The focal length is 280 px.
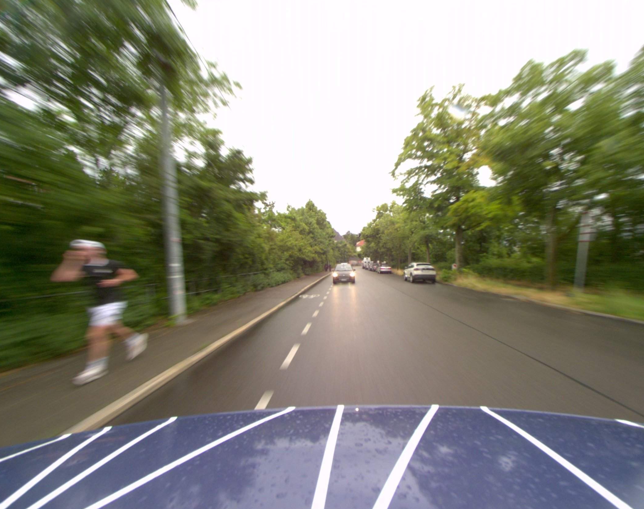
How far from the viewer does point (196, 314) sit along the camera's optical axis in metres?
9.30

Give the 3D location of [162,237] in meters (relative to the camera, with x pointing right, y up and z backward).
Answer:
(-4.49, 0.45, -8.27)

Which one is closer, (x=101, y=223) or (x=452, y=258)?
(x=101, y=223)

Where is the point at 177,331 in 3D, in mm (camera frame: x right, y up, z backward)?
(-3744, -1997, -7452)

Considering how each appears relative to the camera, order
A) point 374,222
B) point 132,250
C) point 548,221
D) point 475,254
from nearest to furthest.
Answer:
point 132,250 < point 548,221 < point 475,254 < point 374,222

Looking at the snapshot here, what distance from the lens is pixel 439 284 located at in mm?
19625

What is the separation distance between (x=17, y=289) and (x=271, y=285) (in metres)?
13.0

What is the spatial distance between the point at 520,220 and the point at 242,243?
1223 cm

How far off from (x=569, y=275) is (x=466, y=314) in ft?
31.9

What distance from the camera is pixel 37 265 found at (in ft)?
15.8

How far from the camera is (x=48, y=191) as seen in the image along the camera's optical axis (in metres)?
4.42

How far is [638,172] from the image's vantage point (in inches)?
278

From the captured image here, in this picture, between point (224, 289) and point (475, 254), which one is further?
point (475, 254)

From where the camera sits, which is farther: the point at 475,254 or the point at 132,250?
the point at 475,254

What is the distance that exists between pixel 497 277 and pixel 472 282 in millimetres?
6445

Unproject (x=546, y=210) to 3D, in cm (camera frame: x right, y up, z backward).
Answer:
(905, 177, -1072)

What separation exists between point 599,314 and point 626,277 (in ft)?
18.2

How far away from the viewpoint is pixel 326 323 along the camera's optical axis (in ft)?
25.3

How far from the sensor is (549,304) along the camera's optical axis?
878cm

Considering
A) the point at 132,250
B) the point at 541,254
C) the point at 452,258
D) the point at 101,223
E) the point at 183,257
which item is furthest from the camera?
the point at 452,258

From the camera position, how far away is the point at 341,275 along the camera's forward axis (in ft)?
66.4

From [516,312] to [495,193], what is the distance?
16.6 feet

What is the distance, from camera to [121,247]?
247 inches
